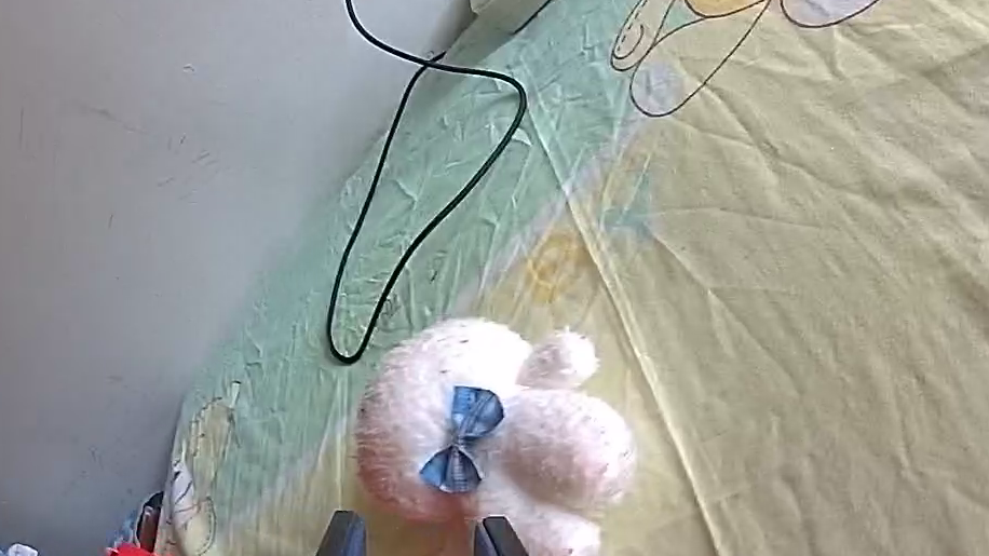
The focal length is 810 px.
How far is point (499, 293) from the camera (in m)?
0.40
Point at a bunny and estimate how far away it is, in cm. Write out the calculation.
Pixel: (473, 423)
Edges: (467, 523), (531, 344)
Apparent span = √((531 - 467)² + (523 - 344)²) = 190 px
True span ≈ 7.0 cm
Distance from the camera = focal length × true span / apparent span = 810 × 7.0 / 190 = 29.8 cm
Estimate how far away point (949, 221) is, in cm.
19.7
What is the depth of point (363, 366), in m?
0.50
